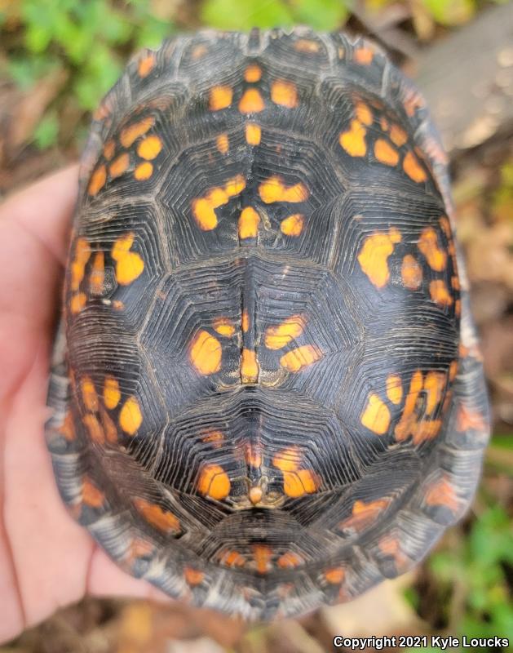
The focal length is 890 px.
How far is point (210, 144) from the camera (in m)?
0.197
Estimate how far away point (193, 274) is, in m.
0.189
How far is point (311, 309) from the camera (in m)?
0.188
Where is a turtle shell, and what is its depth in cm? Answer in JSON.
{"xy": [267, 326], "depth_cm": 18.6}
